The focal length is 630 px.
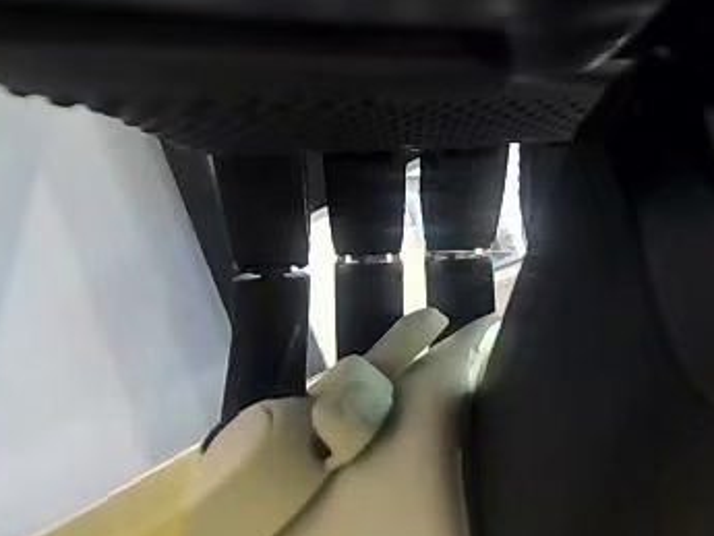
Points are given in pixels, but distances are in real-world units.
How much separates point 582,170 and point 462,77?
1.6cm

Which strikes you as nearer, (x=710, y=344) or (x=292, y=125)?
(x=710, y=344)

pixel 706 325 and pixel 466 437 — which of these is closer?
pixel 706 325

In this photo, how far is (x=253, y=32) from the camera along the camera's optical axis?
0.06 metres

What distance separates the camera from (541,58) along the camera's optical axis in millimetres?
61

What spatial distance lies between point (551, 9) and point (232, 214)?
0.09 m

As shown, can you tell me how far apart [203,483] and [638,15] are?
0.276 feet

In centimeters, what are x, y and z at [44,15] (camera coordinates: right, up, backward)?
(-3.0, 2.4, -6.0)

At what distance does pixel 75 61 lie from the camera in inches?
2.49

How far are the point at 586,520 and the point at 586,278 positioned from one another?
0.02 meters

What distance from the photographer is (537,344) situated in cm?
6.7

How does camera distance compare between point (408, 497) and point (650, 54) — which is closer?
point (650, 54)

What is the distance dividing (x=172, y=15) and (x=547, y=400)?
0.05 m

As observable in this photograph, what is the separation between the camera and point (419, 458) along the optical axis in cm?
8.7

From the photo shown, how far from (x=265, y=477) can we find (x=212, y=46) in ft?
0.20

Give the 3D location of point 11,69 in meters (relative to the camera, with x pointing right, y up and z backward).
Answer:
(-0.035, 0.020, -0.064)

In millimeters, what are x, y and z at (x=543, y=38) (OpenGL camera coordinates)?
(18, 22, -58)

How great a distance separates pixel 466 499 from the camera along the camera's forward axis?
8.2 cm

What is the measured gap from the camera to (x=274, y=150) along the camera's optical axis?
0.309 ft

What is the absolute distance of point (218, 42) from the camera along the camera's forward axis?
62 mm

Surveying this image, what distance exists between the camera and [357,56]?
0.06m
